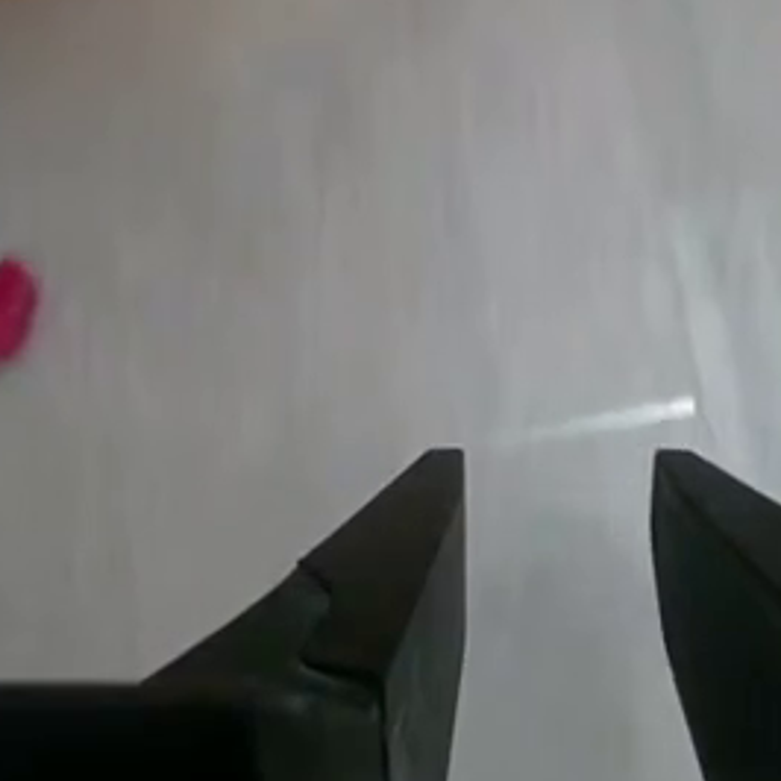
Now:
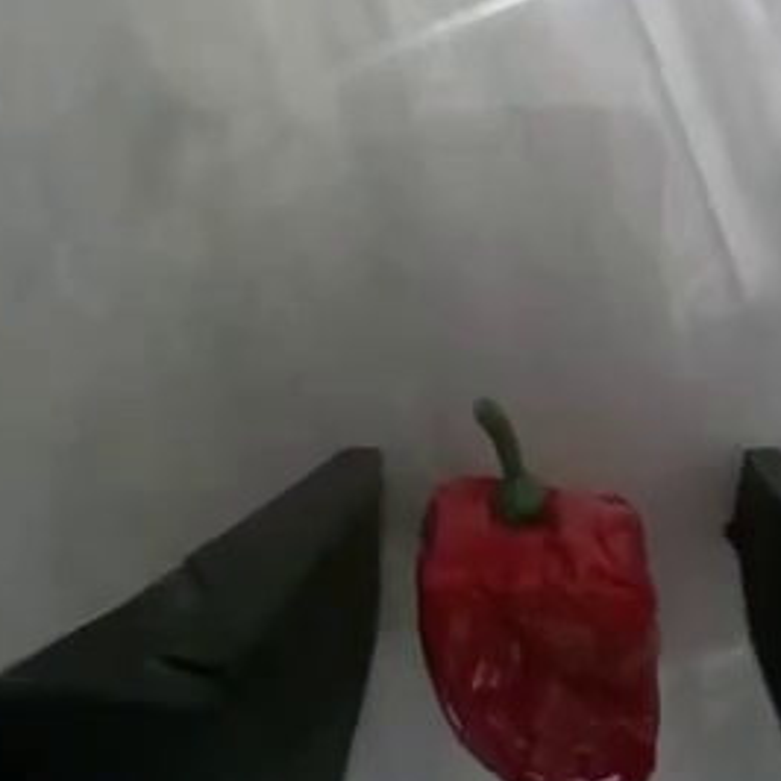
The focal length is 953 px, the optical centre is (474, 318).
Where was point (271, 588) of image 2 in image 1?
on the gripper
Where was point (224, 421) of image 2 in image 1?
out of view
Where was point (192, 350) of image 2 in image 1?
out of view
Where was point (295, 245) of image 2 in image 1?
out of view
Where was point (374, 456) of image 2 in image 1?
on the gripper
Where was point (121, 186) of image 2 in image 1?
out of view
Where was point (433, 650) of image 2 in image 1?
out of view
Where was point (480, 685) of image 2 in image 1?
out of view
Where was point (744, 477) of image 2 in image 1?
on the gripper
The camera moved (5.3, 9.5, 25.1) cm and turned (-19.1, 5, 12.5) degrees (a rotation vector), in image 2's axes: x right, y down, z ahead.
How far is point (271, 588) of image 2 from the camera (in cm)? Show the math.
In image 1: it moves with the camera, so can't triangulate
Estimated depth ~ 7.0 cm
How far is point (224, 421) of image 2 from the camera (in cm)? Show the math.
In image 1: out of view, so can't triangulate
Estimated depth ~ 10.5 cm
